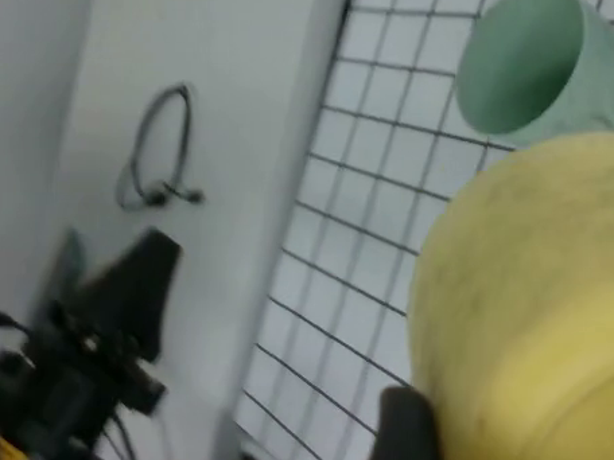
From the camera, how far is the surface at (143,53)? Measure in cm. 99.7 centimeters
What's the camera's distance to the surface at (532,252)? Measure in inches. 4.2 inches
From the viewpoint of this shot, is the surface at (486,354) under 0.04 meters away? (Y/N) N
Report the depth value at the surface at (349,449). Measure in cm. 55.7 centimeters
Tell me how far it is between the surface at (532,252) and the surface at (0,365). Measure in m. 0.430 meters
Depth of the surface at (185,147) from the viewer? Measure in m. 0.859 meters
